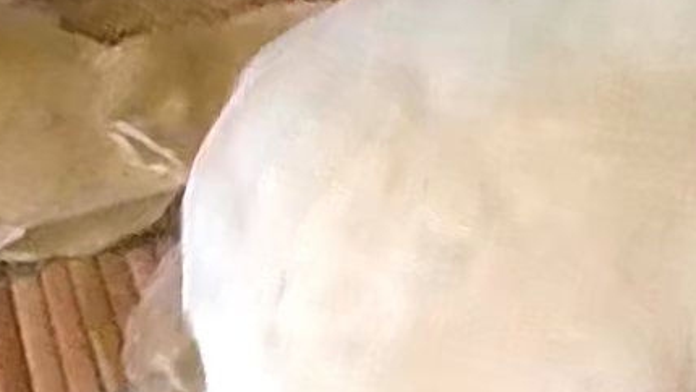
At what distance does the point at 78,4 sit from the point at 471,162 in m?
0.744

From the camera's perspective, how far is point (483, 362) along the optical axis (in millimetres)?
411

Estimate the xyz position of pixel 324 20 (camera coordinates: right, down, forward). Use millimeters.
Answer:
(-13, -101, 564)

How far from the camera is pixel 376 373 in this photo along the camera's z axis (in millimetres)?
437

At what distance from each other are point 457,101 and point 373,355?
0.135 m

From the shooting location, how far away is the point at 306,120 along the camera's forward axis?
535 mm

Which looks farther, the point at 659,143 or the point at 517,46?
the point at 517,46

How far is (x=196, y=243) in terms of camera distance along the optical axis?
0.551m

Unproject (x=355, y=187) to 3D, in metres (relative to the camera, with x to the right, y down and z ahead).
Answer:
(0.004, -0.004, 0.496)

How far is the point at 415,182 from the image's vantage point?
478 millimetres

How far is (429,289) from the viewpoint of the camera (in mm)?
445

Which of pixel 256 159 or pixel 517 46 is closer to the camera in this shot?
pixel 517 46

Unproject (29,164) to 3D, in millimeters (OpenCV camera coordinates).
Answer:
(-276, -27, 871)

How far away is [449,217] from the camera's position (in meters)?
0.457

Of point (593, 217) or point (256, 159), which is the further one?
point (256, 159)

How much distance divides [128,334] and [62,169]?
0.235m

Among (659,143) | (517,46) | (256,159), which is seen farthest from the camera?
(256,159)

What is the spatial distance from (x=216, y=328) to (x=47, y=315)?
24.4cm

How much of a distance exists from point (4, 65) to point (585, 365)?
74.8 centimetres

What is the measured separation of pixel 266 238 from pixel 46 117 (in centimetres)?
46.7

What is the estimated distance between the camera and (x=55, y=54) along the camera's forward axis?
98.1 cm

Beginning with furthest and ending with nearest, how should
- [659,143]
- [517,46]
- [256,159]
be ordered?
[256,159]
[517,46]
[659,143]

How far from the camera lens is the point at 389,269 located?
0.462 metres
